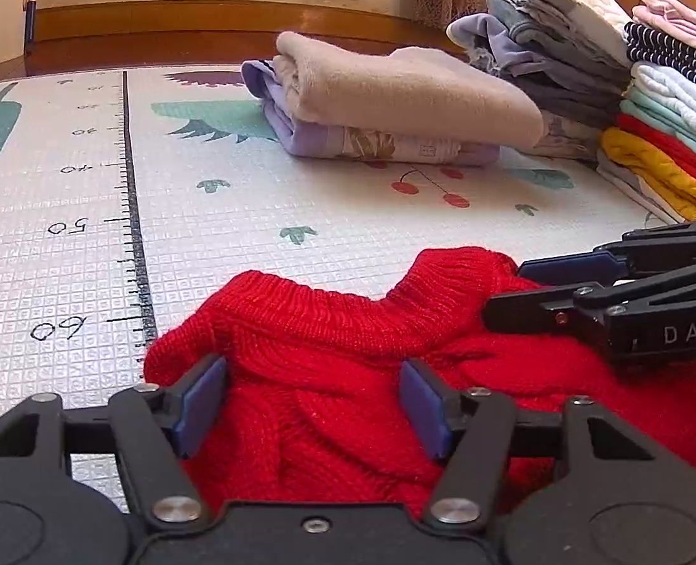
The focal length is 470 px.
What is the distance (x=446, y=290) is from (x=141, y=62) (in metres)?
0.802

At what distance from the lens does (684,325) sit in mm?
121

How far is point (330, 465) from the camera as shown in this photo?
0.120 metres

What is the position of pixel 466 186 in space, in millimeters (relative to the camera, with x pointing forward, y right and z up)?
(426, 113, 89)

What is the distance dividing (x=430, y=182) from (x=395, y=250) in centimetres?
13.6

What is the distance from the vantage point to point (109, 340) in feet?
0.655

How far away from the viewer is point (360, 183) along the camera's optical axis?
0.388m

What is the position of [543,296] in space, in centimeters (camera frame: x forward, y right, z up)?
(17.9, 7.9, -0.6)

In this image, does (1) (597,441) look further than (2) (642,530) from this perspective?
Yes

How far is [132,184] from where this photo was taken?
0.326 metres

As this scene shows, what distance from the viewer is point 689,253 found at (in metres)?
0.176

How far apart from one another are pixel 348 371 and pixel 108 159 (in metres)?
0.325

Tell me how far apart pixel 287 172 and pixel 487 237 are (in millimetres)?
171

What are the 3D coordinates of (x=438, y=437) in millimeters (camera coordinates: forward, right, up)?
(99, 20, -34)

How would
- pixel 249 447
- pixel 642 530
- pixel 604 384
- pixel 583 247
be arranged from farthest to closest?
pixel 583 247
pixel 604 384
pixel 249 447
pixel 642 530

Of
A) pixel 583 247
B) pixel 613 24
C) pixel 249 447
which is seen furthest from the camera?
pixel 613 24

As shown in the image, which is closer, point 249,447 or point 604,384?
point 249,447

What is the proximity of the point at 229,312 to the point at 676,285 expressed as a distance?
0.160 meters

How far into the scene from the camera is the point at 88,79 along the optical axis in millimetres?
582

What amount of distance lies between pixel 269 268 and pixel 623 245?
7.62 inches

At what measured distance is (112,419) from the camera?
0.269ft

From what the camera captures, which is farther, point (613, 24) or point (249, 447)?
point (613, 24)

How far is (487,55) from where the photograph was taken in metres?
0.532
